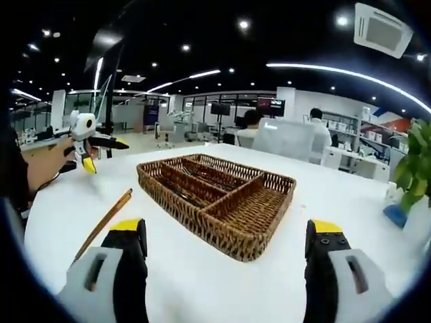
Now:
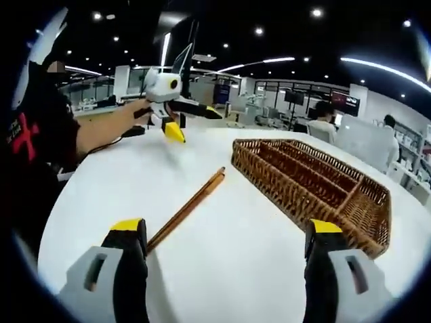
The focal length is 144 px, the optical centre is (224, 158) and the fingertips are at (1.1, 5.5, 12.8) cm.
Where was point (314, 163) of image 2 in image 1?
[210, 172]
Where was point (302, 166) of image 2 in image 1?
[190, 178]
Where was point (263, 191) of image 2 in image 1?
[159, 204]
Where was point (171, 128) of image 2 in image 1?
[86, 163]
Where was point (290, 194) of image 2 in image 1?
[170, 202]
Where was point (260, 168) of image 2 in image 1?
[152, 185]
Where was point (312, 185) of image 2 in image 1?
[201, 191]
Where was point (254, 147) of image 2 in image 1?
[157, 168]
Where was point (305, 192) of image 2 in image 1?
[177, 199]
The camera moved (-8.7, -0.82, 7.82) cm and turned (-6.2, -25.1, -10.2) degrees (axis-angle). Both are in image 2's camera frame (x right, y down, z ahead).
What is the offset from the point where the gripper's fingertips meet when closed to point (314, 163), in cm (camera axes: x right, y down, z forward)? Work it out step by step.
In image 1: (210, 172)
Lens distortion: too large to triangulate
Depth ≈ 29.7 cm
Right of the camera ≈ 21.8 cm
Down from the camera ≈ 1.3 cm
From the fingertips = (right, down, depth) − fingertips = (21.8, 1.3, 29.7) − (1.1, 5.5, 12.8) = (20.7, -4.2, 16.9) cm
Would the fingertips close on that exact spot? no
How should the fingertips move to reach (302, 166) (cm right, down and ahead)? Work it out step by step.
In image 1: (190, 178)
Lens distortion: too large to triangulate
Depth ≈ 24.6 cm
Right of the camera ≈ 15.0 cm
Down from the camera ≈ 1.7 cm
From the fingertips = (right, down, depth) − fingertips = (15.0, 1.7, 24.6) − (1.1, 5.5, 12.8) = (13.9, -3.8, 11.8) cm
Would the fingertips close on that exact spot? no
